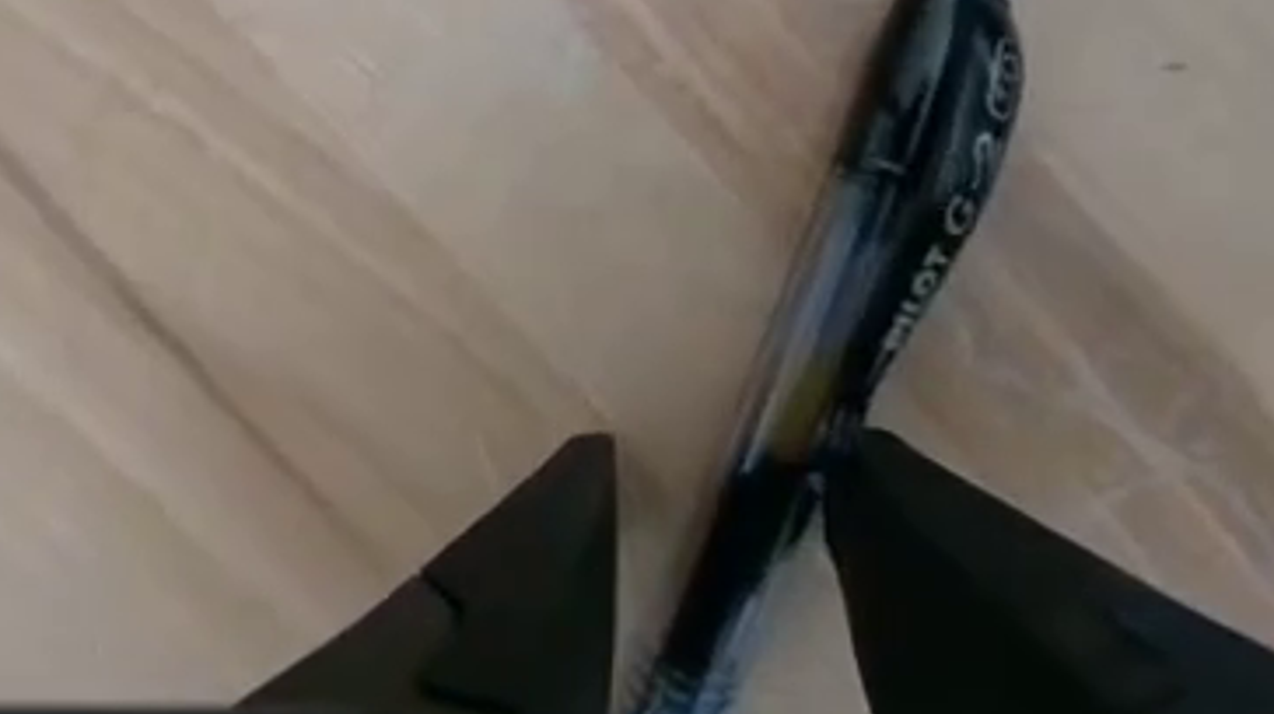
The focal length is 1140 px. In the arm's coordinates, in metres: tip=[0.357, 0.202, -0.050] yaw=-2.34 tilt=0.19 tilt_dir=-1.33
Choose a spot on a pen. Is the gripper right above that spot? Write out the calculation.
Pen: pixel (873, 313)
Where the gripper would land: (728, 474)
Error right in the picture ≈ 0.012 m
Error up in the picture ≈ 0.017 m
Picture right, in the arm's axes = (cos(yaw), sin(yaw)) = (cos(-2.34), sin(-2.34)) = (-0.696, -0.718)
Picture up, in the arm's axes = (-sin(yaw), cos(yaw)) = (0.718, -0.696)
Move = error right · picture right + error up · picture up = 0.012 · (-0.696, -0.718) + 0.017 · (0.718, -0.696) = (0.004, -0.020) m
Goal = tip + move = (0.357, 0.202) + (0.004, -0.020) = (0.361, 0.182) m
Length of the move = √(0.004² + (-0.020)²) = 0.02040 m
Lined up (within 0.02 m)? 0.02040 ≥ 0.02, so no
